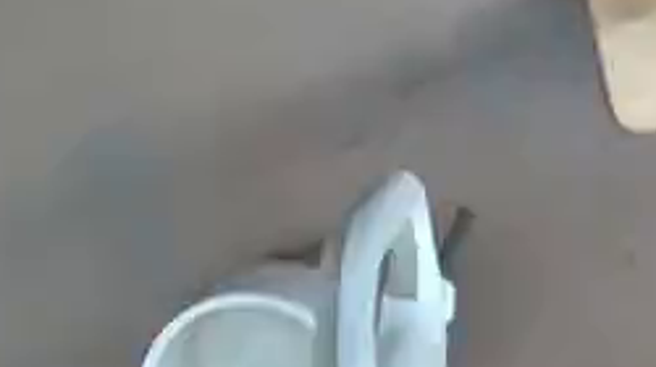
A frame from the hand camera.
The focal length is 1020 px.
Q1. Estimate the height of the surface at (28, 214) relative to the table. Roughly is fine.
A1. 0 centimeters

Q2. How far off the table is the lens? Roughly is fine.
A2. 50 centimeters

